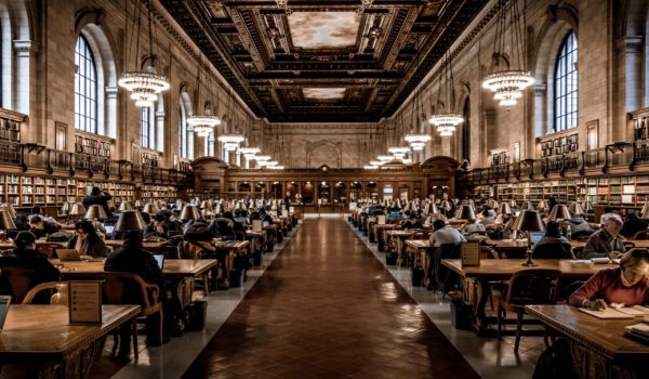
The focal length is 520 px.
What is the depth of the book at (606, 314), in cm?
335.9
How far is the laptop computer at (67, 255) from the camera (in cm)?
597.3
